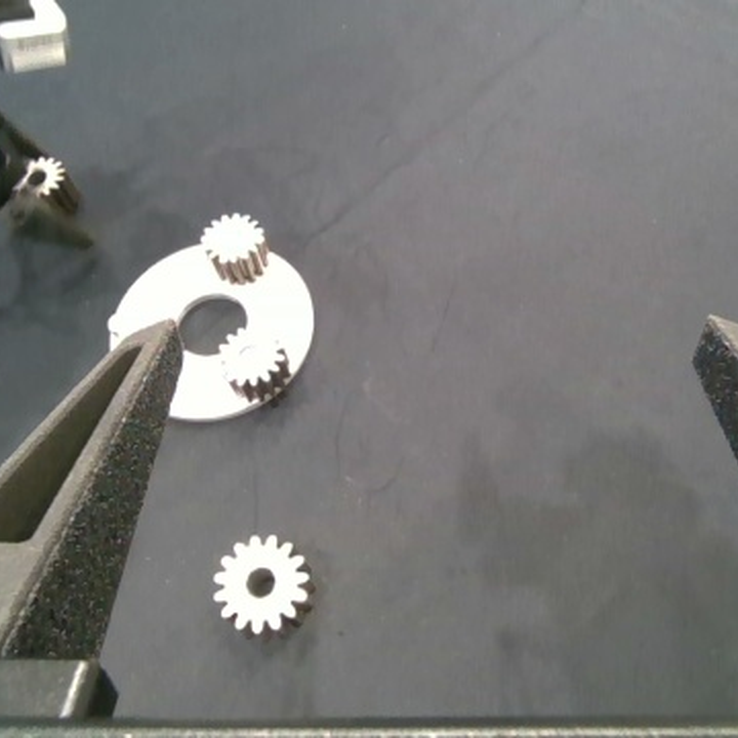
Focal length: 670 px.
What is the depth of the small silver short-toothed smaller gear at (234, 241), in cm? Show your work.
Real size ≈ 4.8 cm
Edges: (221, 217), (255, 278)
Size in the image = sqrt((255 - 221)^2 + (278 - 217)^2) = 70 px
Depth = focal length * real size / size in the image = 670 * 4.8 / 70 = 45.9 cm
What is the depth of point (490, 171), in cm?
51.4
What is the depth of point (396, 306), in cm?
46.1
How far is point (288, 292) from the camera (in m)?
0.465
